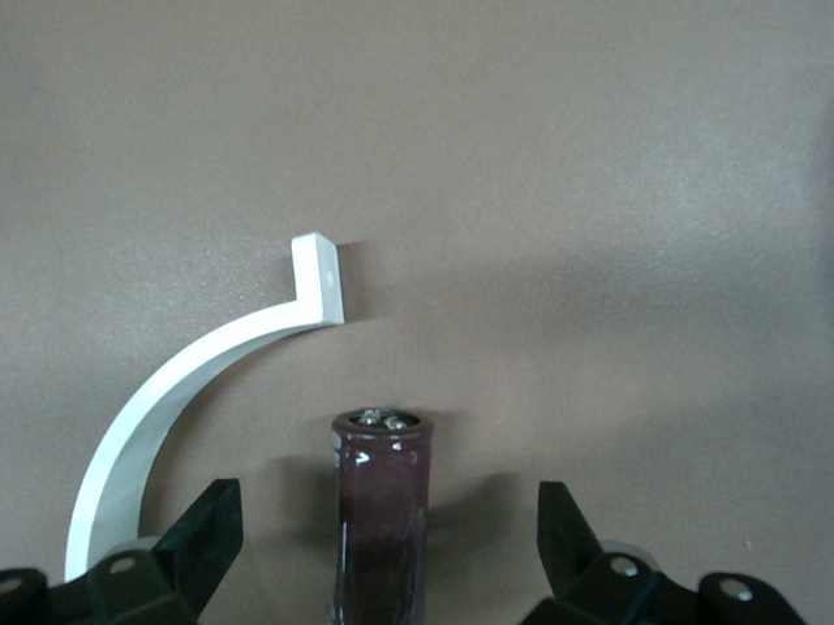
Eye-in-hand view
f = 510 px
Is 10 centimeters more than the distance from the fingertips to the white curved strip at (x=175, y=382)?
Yes
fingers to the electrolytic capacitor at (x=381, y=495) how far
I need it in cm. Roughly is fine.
3
